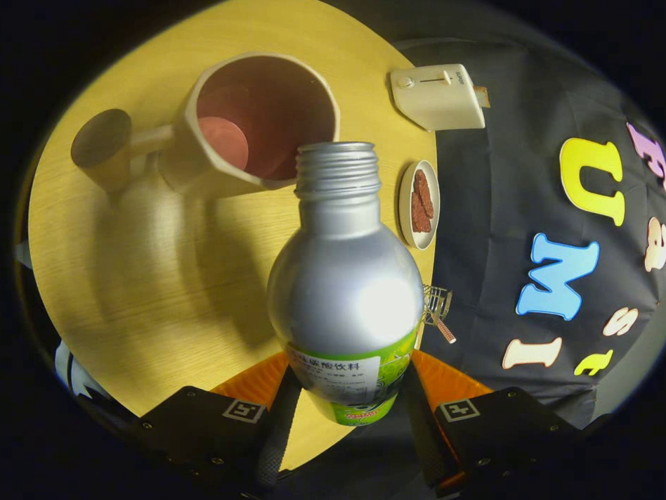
Operator: Give the 3D distance separating the point at (384,265) and the point at (423,382). (in mm) Tell me briefly.
Robot: Somewhere around 74 mm.
Operator: Depth-wise, which is further back, the point at (312,287) or the cream toaster at (439,95)? Tell me briefly.
Robot: The cream toaster at (439,95) is further.
Operator: how far the cream toaster at (439,95) from the silver metal bottle at (343,278)
(in mm) Tell me briefly.
Robot: My estimate is 433 mm.
Operator: For this image, determine the depth of the silver metal bottle at (343,278). (in mm) Tell me briefly.
Robot: Close to 71 mm.
